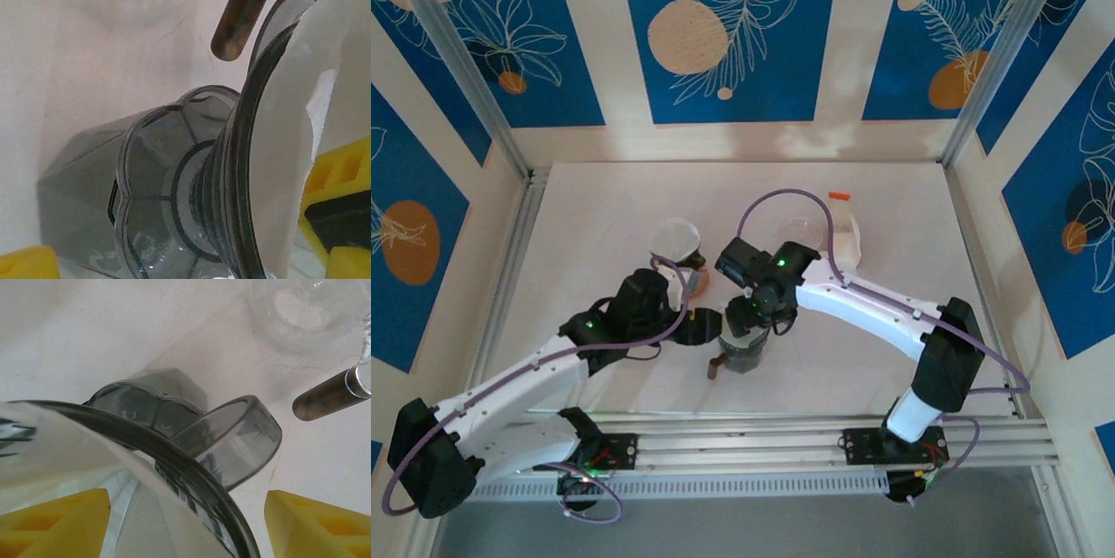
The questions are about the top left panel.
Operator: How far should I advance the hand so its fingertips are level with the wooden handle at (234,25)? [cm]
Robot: 19.1 cm
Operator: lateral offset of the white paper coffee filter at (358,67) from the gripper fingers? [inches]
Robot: right 1.8 in
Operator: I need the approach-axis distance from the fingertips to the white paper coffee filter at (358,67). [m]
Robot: 0.042 m
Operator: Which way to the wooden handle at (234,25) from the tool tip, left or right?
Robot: right
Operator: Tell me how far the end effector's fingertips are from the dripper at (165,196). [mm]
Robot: 70 mm
